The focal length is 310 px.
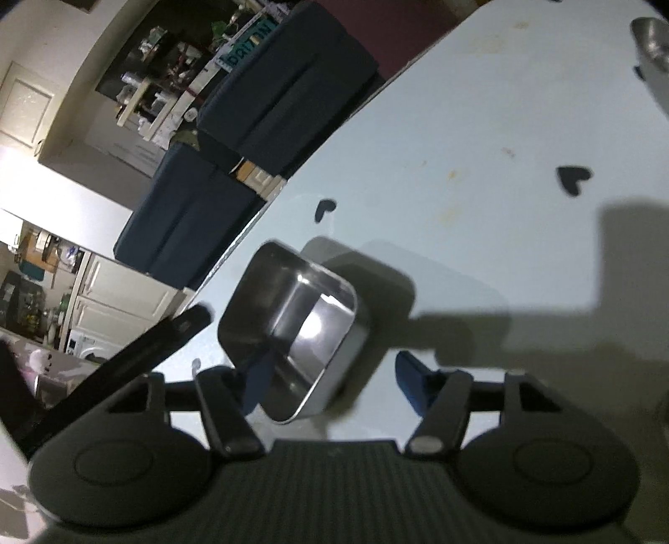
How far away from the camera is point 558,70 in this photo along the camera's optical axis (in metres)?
0.157

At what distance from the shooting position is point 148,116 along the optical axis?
4.243 feet

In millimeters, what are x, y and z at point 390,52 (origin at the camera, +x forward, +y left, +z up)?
(1056, -231, 1006)

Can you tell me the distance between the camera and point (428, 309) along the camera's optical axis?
0.594 ft

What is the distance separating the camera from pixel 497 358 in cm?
14.6

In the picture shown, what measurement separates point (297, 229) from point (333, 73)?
45.3 centimetres

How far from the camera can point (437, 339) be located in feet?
0.563

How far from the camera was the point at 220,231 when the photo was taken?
71.0 cm

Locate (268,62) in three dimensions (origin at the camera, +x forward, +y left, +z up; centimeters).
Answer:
(47.7, 13.1, 42.8)

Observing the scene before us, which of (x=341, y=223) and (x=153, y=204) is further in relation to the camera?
(x=153, y=204)

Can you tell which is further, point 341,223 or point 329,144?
point 329,144

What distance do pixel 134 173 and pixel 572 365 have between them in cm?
231.8

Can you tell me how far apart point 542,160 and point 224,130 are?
57.0 cm

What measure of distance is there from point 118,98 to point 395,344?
1889mm

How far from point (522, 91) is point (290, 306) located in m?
0.261

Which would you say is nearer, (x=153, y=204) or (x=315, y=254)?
(x=315, y=254)

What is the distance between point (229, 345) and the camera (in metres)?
0.236

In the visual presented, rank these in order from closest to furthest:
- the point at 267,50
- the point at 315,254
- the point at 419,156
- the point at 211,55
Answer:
the point at 419,156
the point at 315,254
the point at 267,50
the point at 211,55

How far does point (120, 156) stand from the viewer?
160.7 cm

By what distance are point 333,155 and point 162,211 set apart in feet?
1.685

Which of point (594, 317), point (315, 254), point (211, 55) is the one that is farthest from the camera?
point (211, 55)

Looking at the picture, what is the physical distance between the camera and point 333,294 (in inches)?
8.86

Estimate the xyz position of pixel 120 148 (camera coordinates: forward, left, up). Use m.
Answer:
(1.574, 1.454, 0.921)
